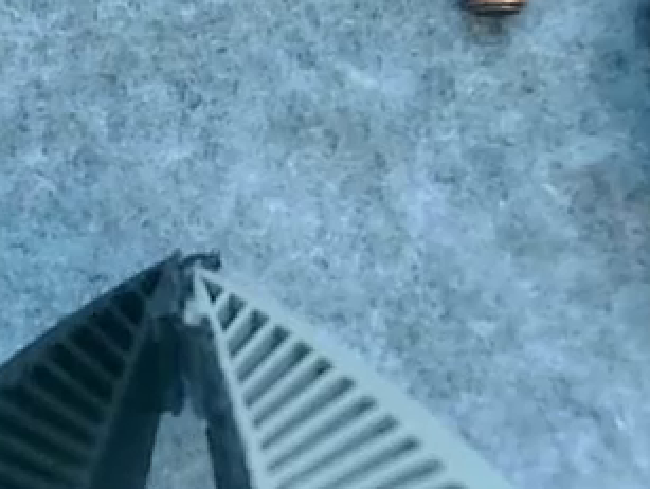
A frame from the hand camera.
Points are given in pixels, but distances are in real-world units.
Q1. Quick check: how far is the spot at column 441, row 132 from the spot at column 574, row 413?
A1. 0.043 m

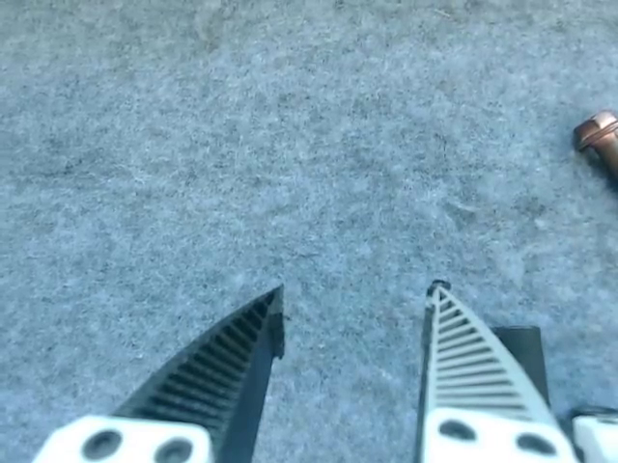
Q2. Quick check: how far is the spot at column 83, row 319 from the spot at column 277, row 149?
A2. 0.117 m

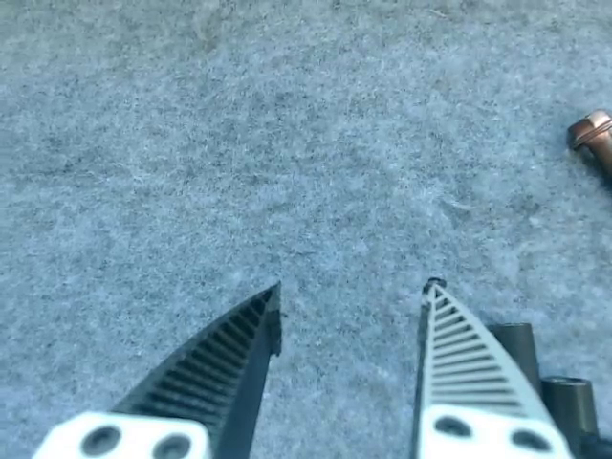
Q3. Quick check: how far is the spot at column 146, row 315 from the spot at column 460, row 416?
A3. 0.151 m

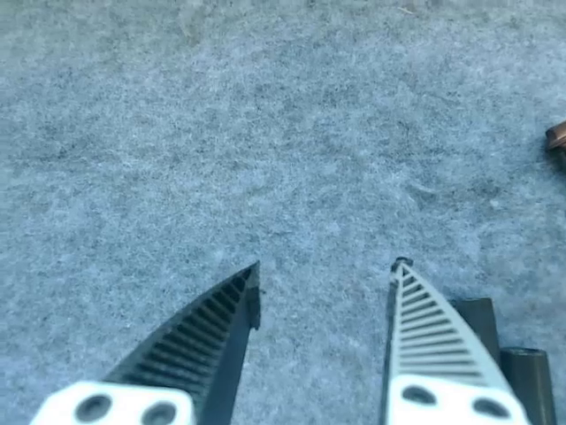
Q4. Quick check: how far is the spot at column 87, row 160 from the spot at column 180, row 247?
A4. 0.071 m

